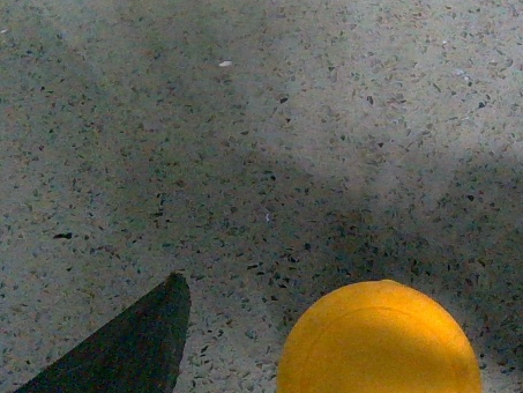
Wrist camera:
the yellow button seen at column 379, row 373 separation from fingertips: 0.9in.
